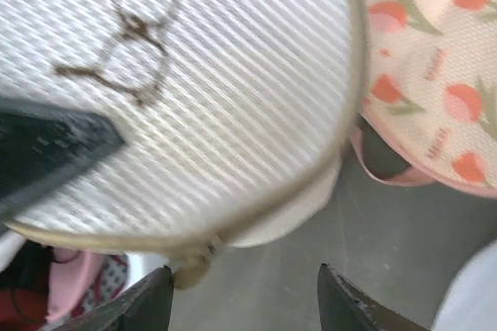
The fingertips would draw even with the laundry bag @ (474, 95) after a forward move of 16 cm.
